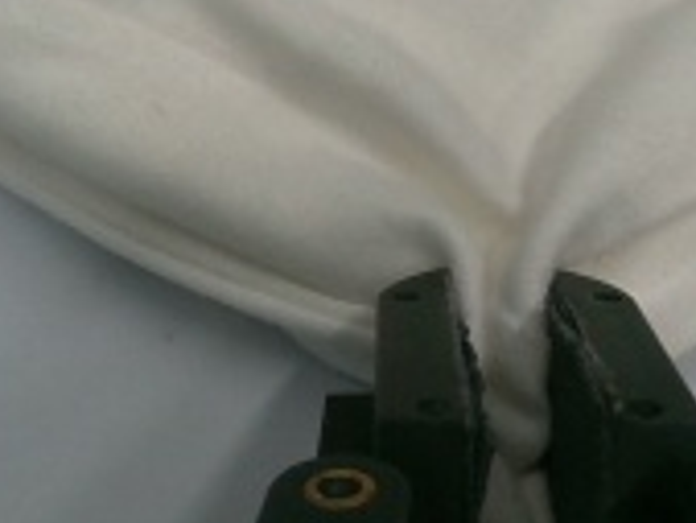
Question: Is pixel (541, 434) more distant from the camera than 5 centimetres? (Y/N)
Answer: Y

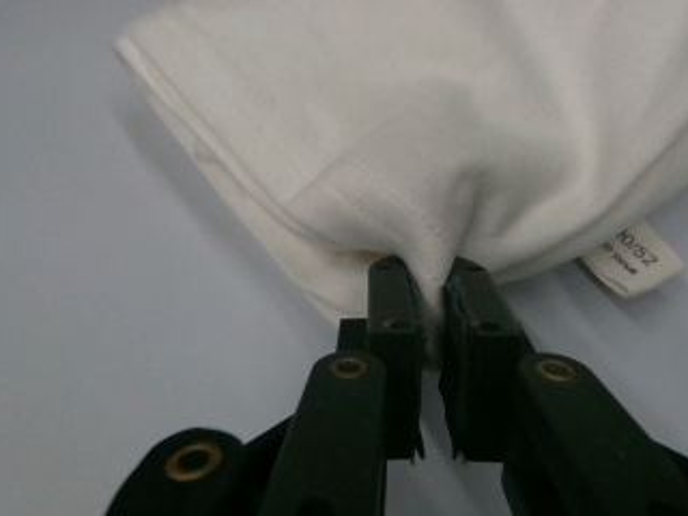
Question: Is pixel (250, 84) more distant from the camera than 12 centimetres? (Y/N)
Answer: N

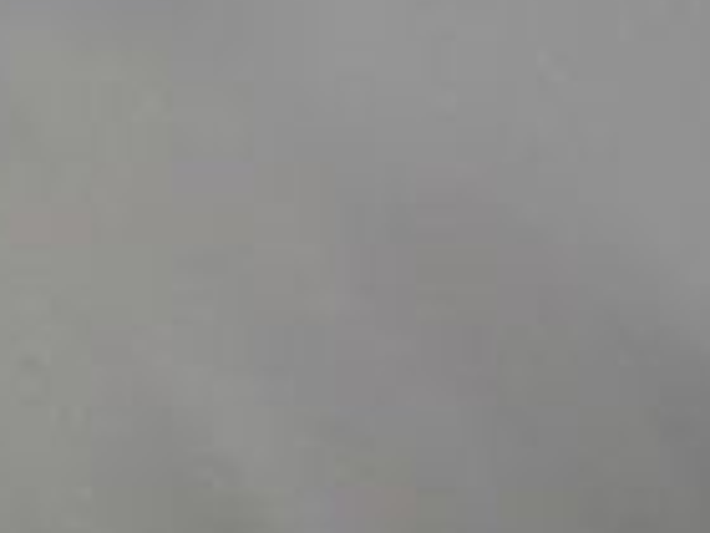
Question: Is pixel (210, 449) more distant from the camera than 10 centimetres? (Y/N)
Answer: Y

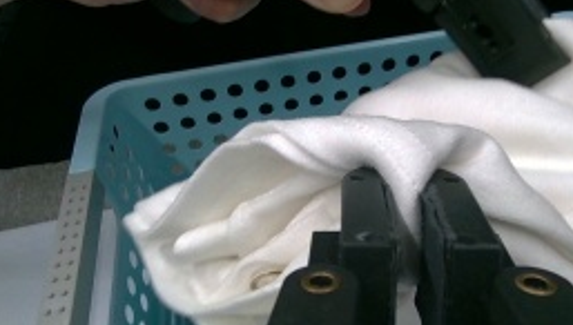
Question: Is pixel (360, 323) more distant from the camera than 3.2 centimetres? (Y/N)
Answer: Y

